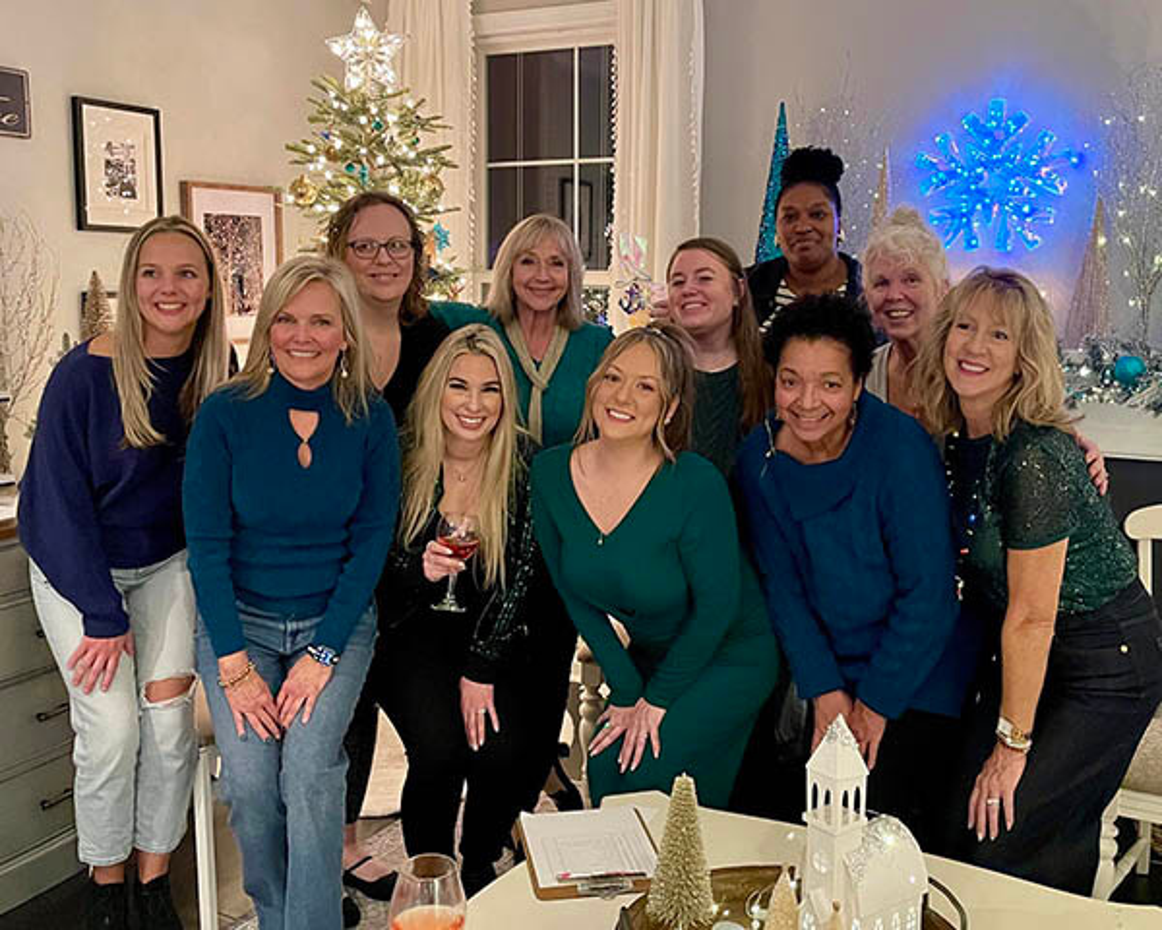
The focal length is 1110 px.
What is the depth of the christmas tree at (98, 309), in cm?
439.1
